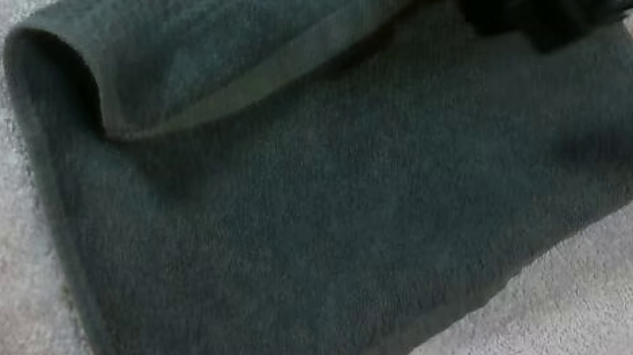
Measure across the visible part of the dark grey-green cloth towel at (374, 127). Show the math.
Real size: about 27.7 cm
Opposite edges: (61, 256), (620, 27)
Size in the image = sqrt((620 - 61)^2 + (256 - 27)^2) = 604 px
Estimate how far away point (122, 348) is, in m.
0.308
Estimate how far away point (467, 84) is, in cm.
38.4
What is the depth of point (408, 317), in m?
0.345
